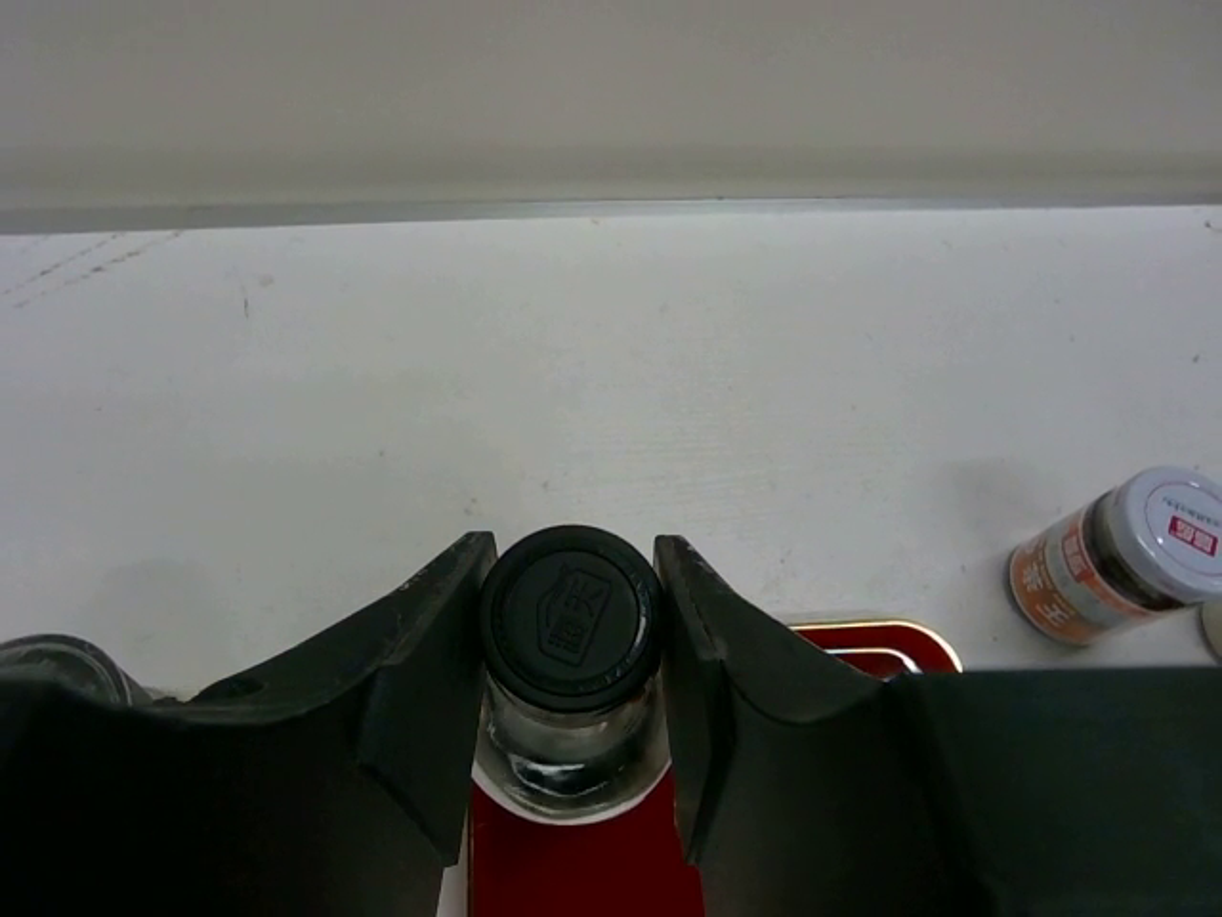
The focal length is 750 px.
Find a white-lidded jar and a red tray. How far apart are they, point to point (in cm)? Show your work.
White-lidded jar: at (1135, 558), depth ≈ 32.2 cm
Red tray: at (617, 868), depth ≈ 32.6 cm
Difference in the image plane ≈ 26.4 cm
Depth difference = 32.6 − 32.2 = 0.4 cm
Straight-line distance = √(difference in the image plane² + depth difference²) = √(26.4² + 0.4²) = 26.4 cm
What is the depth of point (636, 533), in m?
0.403
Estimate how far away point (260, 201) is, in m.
0.495
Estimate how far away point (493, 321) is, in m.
0.459
